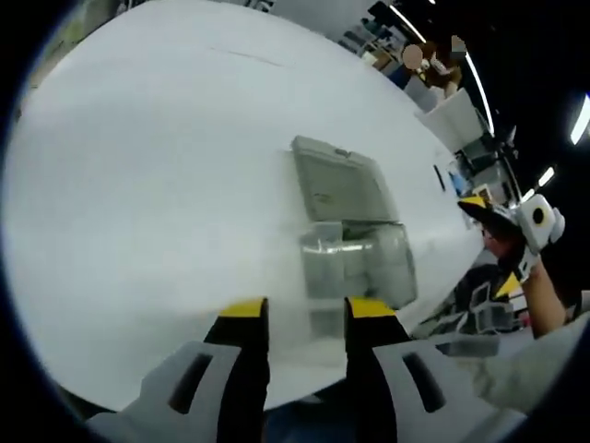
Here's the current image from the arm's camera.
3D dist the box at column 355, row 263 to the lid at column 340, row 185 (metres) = 0.109
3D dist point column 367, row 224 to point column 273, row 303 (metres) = 0.142
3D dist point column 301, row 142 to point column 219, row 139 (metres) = 0.104
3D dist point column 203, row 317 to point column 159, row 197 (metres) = 0.122
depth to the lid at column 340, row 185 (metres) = 0.264
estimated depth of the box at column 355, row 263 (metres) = 0.256
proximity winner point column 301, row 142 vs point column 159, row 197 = point column 159, row 197
